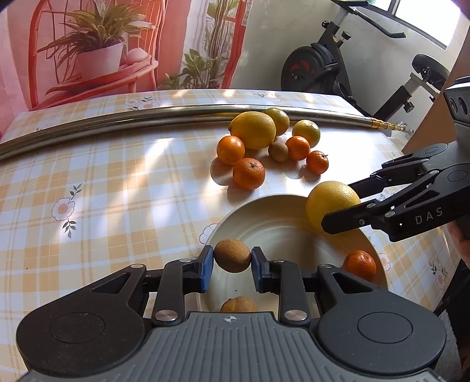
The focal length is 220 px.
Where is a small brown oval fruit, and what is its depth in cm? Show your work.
Location: (232, 255)
Edges: (232, 239), (232, 272)
Size in the image = 272 - 239 = 33 px
Physical size ≈ 2.3 cm
Distance from the camera = focal length × physical size / size in the image = 220 × 2.3 / 33 = 15.3 cm
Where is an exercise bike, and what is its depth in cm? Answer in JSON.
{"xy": [315, 68], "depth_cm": 106.0}
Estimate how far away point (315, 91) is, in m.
1.126
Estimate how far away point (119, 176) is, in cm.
23.7
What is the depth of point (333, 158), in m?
0.348
